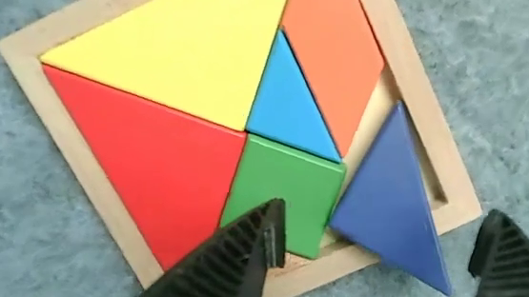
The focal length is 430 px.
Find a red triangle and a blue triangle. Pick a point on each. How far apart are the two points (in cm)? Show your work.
Red triangle: pixel (168, 160), depth ~ 14.2 cm
Blue triangle: pixel (382, 212), depth ~ 14.5 cm
Gap across the image ~ 7.3 cm
Depth gap = 14.5 - 14.2 = 0.3 cm
Distance = sqrt(gap across the image**2 + depth gap**2) = sqrt(7.3**2 + 0.3**2) = 7.3 cm
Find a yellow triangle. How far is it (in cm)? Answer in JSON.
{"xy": [189, 50], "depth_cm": 13.4}
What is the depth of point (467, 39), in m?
0.146
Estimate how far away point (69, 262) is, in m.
0.155
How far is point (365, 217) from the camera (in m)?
0.145
